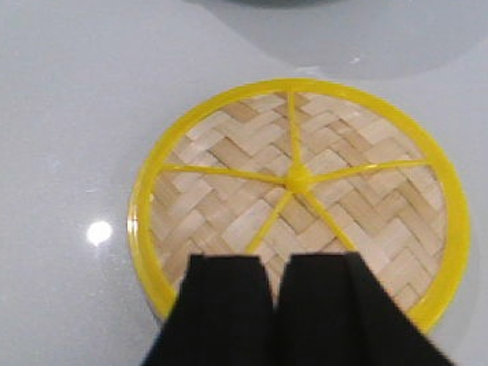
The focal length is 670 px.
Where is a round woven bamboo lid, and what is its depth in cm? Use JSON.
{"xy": [283, 166], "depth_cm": 43.8}
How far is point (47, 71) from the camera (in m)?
0.545
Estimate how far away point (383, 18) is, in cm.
58.1
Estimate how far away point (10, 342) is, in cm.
40.6
